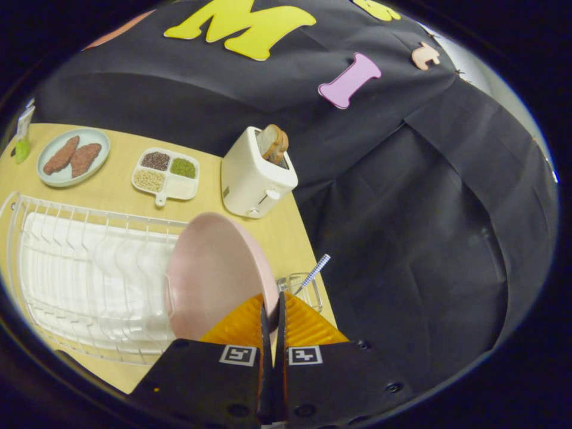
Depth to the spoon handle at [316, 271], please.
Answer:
34 cm
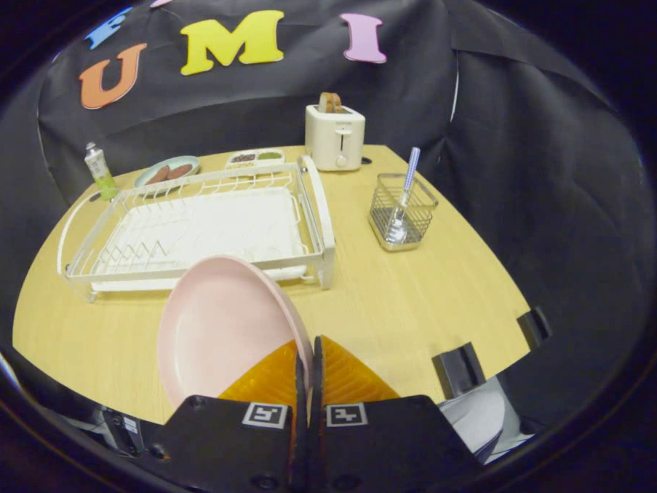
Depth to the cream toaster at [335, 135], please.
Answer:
48 cm
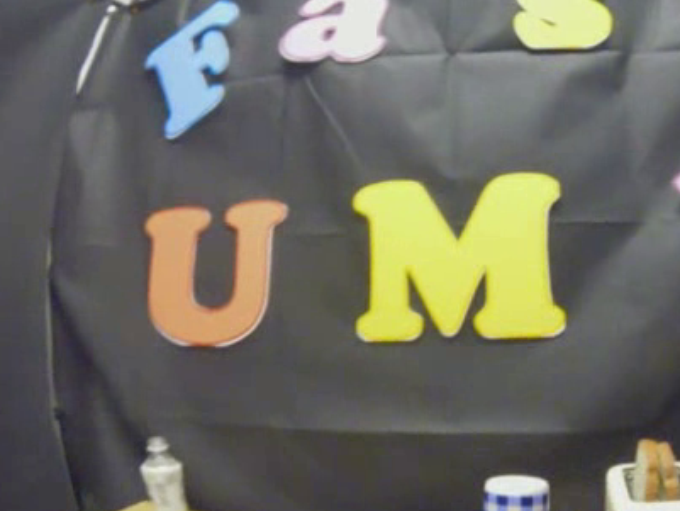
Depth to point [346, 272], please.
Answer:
94 cm
